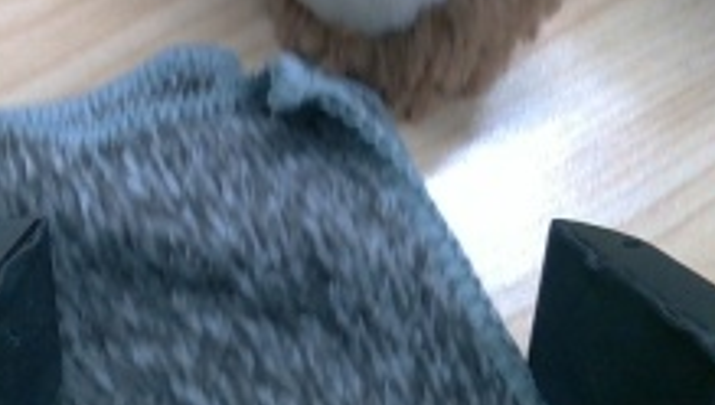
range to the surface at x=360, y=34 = 140 mm
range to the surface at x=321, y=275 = 110 mm
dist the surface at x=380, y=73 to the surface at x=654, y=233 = 62 mm
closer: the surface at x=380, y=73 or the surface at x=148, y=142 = the surface at x=148, y=142
